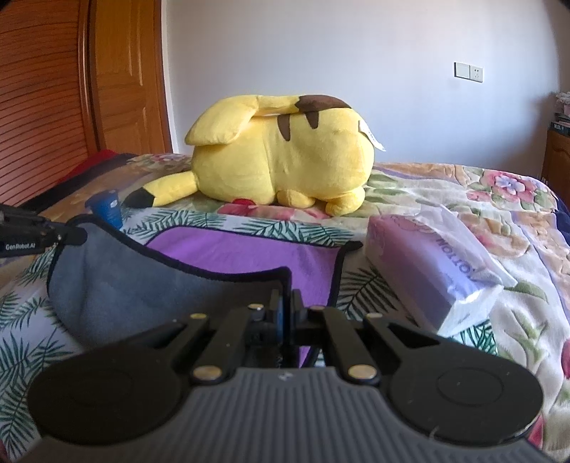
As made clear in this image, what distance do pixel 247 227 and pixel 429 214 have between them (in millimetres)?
248

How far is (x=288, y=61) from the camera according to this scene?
1.219m

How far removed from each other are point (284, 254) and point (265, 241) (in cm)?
3.9

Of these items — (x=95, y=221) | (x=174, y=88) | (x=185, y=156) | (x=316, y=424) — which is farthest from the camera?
(x=174, y=88)

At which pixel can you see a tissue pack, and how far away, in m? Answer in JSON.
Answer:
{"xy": [431, 264], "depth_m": 0.199}

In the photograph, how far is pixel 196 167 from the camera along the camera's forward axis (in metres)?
0.490

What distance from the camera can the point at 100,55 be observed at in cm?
92.3

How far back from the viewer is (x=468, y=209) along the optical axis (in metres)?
0.442

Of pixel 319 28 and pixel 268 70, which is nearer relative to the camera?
pixel 319 28

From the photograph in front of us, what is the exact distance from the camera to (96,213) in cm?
36.2

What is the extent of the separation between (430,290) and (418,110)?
127.4cm

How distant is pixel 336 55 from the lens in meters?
1.124

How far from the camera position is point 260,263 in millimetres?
300

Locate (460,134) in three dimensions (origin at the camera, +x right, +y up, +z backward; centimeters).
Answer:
(90.4, 51.5, -108.3)

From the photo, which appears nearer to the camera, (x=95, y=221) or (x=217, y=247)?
(x=95, y=221)

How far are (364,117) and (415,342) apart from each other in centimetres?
138.8

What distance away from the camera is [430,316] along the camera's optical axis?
0.190 m

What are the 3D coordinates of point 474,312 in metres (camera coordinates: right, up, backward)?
(0.166, -0.070, -0.182)
